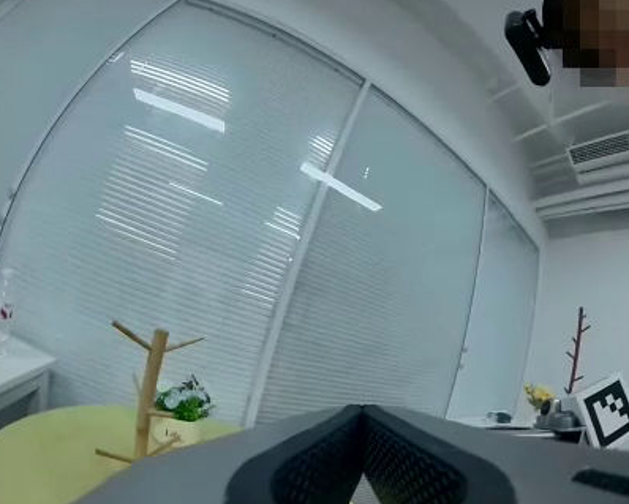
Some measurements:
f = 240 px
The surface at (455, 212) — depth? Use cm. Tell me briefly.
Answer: That's 125.6cm.
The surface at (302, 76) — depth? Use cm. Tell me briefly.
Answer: Maybe 105.2cm.
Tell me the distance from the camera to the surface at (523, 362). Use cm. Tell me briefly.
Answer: Roughly 139.3cm from the viewpoint.
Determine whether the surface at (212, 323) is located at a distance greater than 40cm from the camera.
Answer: Yes.
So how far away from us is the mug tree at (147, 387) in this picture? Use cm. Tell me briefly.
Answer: The mug tree at (147, 387) sits about 28.8cm away.
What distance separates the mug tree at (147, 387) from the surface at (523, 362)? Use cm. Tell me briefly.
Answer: Best guess: 239.5cm.
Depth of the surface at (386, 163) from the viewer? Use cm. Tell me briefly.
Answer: Close to 112.3cm.
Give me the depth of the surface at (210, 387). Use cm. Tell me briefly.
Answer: Roughly 72.6cm from the viewpoint.
